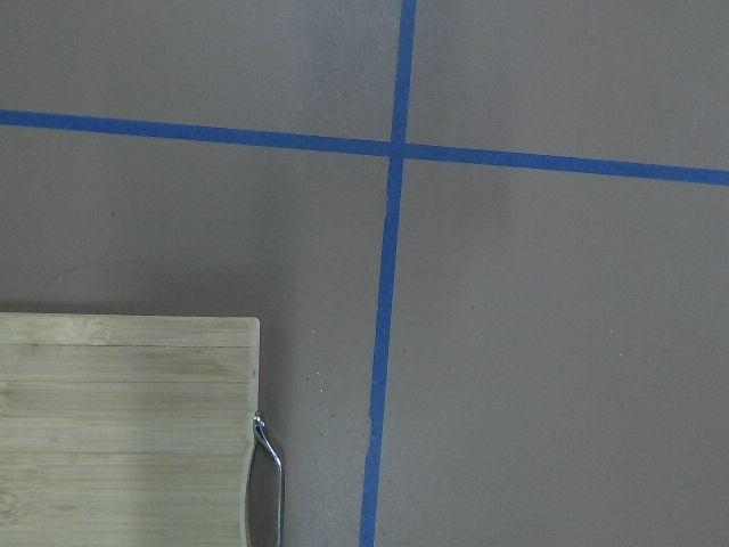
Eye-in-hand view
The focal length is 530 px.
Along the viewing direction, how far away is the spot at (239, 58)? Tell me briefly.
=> Looks like 366 mm.
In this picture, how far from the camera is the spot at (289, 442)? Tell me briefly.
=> Somewhere near 361 mm.
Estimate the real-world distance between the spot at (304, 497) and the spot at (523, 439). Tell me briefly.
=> About 158 mm apart.
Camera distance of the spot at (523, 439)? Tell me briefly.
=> Around 370 mm.
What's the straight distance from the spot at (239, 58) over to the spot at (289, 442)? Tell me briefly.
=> Close to 268 mm.
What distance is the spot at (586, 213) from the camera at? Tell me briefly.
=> Estimated at 376 mm.
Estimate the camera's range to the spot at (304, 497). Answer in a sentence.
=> It's roughly 360 mm from the lens.
